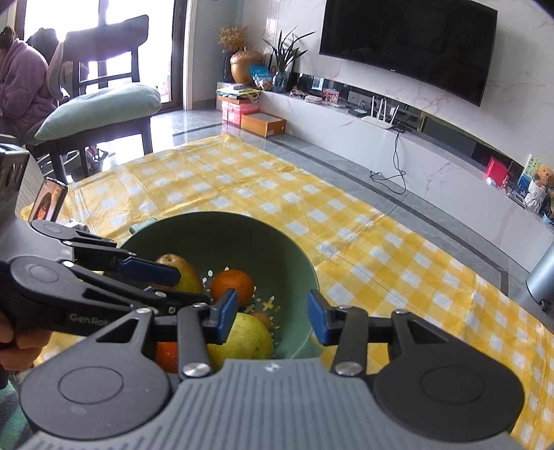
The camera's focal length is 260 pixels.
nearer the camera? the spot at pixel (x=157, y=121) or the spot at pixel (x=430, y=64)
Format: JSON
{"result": "spot at pixel (x=430, y=64)"}
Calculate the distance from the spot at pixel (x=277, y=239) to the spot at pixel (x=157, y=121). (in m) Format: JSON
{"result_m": 2.351}
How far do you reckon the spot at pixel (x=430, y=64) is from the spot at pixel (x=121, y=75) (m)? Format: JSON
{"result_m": 1.683}
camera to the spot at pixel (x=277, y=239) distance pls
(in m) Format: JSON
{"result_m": 0.270}
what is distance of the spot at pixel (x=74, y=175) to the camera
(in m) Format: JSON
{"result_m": 1.147}
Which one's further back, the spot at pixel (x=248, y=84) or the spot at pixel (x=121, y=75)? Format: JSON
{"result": "spot at pixel (x=248, y=84)"}
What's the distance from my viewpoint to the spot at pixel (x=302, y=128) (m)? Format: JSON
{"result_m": 1.821}
